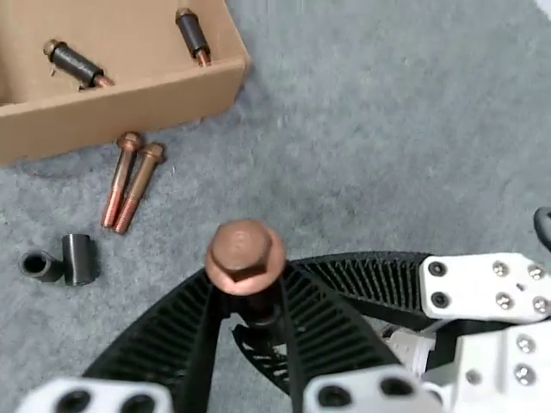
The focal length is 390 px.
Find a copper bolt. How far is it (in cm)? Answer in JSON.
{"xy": [245, 256], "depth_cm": 11.1}
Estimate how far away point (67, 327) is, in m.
0.259
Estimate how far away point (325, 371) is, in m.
0.082
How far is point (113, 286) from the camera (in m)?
0.276
